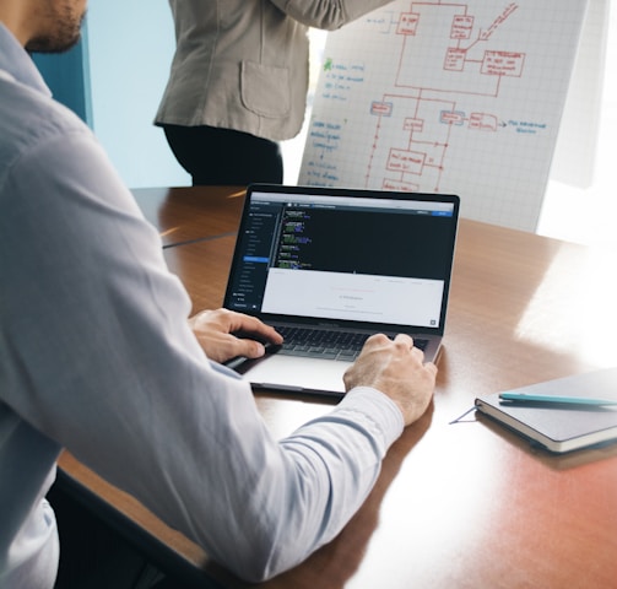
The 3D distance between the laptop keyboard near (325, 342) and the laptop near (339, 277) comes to eleven centimetres.
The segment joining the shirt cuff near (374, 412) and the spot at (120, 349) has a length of thirty-six centimetres.
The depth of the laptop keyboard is one hundred fifty-five centimetres.
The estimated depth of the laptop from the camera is one hundred sixty-one centimetres.
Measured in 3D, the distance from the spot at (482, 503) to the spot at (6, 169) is sixty-three centimetres.
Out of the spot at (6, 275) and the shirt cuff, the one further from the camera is the shirt cuff.
